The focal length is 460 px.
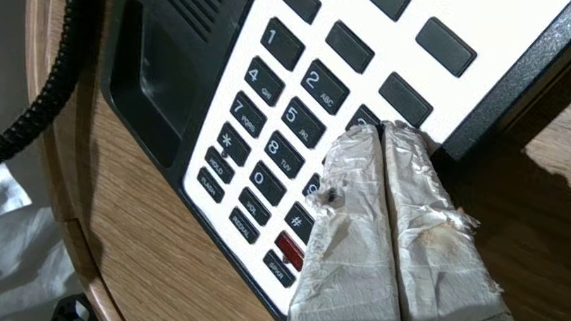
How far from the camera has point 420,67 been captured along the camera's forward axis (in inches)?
4.28

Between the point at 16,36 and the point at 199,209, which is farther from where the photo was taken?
the point at 16,36

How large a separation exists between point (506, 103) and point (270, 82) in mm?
74

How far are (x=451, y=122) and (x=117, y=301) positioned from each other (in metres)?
0.27

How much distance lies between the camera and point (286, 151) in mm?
146

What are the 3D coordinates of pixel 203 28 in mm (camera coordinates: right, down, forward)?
(-28, -45, 160)

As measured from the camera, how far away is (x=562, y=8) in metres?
0.09

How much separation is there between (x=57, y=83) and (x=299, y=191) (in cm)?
21.4

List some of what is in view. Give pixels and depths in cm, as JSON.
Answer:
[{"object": "keypad", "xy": [310, 103], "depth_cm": 13.6}]

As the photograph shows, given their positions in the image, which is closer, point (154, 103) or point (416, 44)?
point (416, 44)

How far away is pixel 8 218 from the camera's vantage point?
653 mm

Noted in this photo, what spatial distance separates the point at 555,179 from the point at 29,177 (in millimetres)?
642

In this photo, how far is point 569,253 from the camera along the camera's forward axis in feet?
0.42

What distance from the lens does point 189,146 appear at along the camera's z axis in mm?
182

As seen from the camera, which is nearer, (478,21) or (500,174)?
(478,21)

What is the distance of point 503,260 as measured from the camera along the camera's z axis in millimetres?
142

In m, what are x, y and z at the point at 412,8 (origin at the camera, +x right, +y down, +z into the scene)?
(0.031, -0.037, 0.108)

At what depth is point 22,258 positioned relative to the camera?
0.69 metres
